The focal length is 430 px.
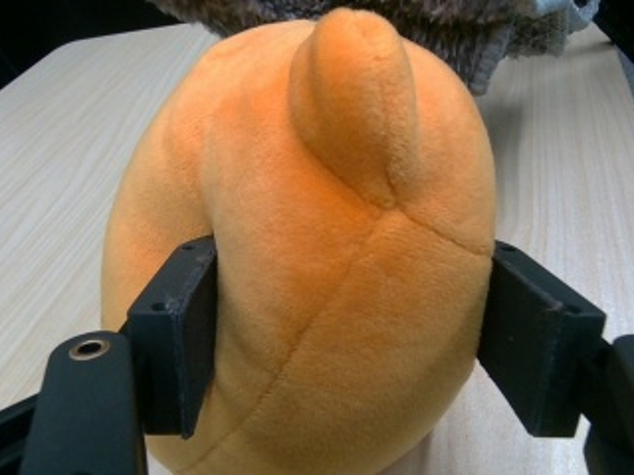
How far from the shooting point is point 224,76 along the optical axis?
0.290 feet

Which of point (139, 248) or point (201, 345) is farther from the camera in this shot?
point (139, 248)

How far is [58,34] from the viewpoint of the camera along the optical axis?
1.159 metres

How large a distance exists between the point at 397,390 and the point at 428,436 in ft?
0.269

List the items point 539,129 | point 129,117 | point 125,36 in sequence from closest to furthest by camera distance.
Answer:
point 539,129, point 129,117, point 125,36

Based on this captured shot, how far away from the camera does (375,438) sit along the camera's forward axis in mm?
82

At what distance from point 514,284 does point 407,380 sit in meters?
0.027

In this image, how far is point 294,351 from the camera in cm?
7.5

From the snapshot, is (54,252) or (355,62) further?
(54,252)

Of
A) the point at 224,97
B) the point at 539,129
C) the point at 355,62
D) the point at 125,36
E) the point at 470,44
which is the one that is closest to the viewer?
the point at 355,62

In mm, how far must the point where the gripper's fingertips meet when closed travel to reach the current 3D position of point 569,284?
113

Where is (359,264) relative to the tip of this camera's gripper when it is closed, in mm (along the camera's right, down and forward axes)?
(1, -3, -41)

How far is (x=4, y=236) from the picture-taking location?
0.281 metres

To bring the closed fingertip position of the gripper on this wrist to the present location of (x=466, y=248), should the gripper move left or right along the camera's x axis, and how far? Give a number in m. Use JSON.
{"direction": "right", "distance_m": 0.020}

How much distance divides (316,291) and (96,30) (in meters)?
1.289

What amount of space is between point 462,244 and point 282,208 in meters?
0.032

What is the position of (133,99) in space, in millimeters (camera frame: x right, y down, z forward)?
(-166, -125, 384)

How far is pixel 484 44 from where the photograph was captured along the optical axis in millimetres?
184

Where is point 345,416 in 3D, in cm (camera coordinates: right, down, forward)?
(0.5, 3.3, 7.8)

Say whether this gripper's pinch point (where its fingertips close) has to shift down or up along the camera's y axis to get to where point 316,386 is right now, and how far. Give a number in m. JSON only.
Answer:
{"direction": "down", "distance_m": 0.019}

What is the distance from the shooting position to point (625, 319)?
0.523ft

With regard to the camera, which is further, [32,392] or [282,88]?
[32,392]

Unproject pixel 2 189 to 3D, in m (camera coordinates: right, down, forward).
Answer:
(-0.245, -0.038, 0.326)

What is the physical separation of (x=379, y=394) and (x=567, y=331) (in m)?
0.033

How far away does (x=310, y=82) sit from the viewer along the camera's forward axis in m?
0.068

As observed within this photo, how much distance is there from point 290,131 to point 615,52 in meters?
0.299

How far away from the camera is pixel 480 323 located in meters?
0.088
